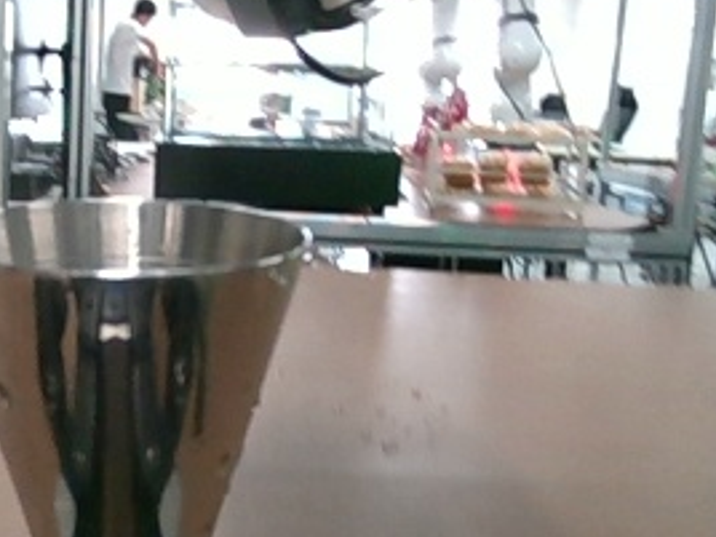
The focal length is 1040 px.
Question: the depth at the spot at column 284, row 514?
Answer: 0.567 meters

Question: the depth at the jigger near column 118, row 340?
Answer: 0.113 meters

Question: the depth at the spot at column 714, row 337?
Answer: 1.128 meters

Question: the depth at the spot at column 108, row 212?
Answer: 0.152 meters

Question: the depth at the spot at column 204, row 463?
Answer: 0.126 meters

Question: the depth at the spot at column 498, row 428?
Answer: 0.754 meters

